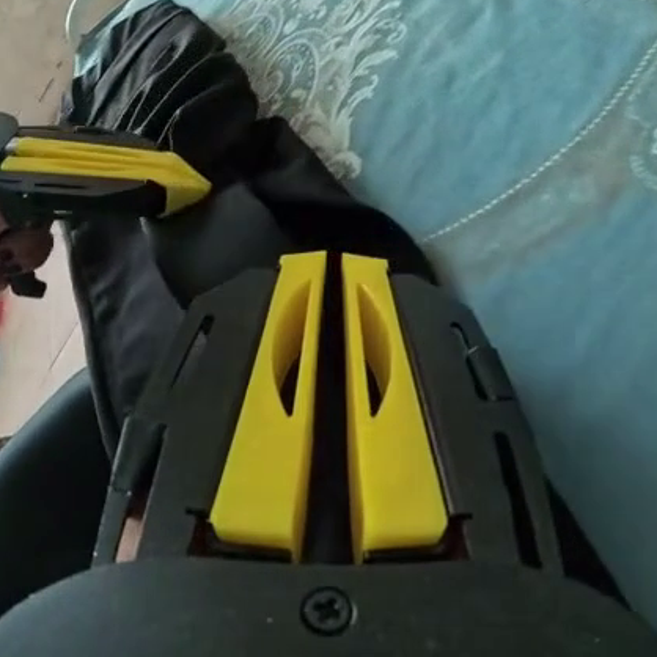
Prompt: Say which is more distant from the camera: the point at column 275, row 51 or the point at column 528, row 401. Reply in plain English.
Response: Between the point at column 275, row 51 and the point at column 528, row 401, the greater distance from the camera belongs to the point at column 275, row 51.

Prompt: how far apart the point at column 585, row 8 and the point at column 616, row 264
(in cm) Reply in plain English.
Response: The direct distance between the point at column 585, row 8 and the point at column 616, row 264 works out to 19.4 cm.

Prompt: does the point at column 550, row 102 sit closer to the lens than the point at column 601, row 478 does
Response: No.

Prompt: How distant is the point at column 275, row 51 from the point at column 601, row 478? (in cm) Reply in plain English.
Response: From the point at column 601, row 478 to the point at column 275, row 51 it is 49.6 cm.

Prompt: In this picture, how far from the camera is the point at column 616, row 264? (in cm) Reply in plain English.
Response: The point at column 616, row 264 appears at a camera distance of 20.8 cm.

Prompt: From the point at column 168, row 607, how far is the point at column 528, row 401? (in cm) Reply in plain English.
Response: The point at column 528, row 401 lies at a distance from the point at column 168, row 607 of about 21.9 cm.

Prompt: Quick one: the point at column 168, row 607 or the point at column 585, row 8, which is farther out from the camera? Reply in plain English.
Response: Between the point at column 585, row 8 and the point at column 168, row 607, the object deeper in the scene is the point at column 585, row 8.

